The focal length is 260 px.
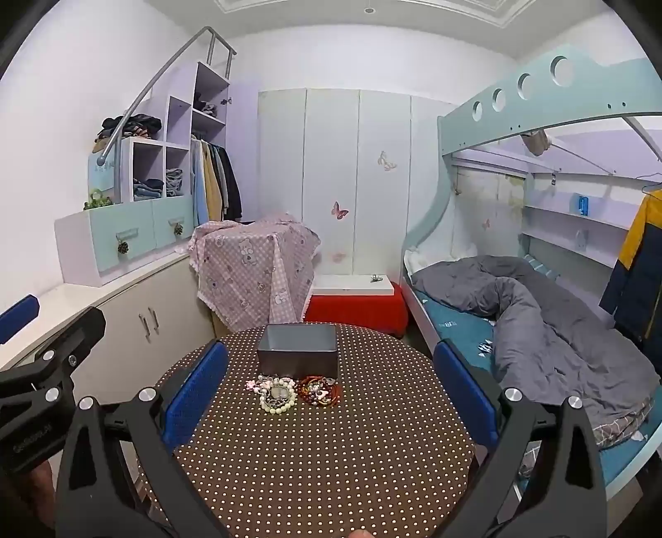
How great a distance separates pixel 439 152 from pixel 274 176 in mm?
1258

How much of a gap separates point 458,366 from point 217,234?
1.337 meters

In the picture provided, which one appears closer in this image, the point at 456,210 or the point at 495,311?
the point at 495,311

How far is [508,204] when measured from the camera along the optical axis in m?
1.727

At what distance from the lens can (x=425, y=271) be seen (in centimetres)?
162.0

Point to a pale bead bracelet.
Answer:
(279, 395)

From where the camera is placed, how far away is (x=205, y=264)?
1219 mm

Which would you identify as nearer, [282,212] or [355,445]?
[355,445]

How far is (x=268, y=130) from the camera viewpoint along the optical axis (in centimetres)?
168.0

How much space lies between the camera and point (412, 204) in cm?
180.7

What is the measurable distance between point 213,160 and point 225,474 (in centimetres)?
161.4

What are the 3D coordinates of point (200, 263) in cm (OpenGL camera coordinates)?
(-66.6, 3.2, -119.9)

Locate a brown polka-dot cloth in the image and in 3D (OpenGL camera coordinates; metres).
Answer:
(331, 455), at (0.002, -0.252, -0.280)

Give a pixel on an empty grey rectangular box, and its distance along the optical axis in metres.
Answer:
[298, 348], 0.429 metres

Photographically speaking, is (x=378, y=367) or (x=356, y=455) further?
(x=378, y=367)

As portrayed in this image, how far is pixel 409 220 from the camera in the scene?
1846 mm

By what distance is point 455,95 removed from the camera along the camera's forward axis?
1.514 m

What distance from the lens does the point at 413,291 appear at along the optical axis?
1.605 metres

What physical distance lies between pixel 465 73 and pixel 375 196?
141.9 cm

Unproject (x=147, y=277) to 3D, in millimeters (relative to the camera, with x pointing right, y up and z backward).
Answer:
(-738, -30, -843)
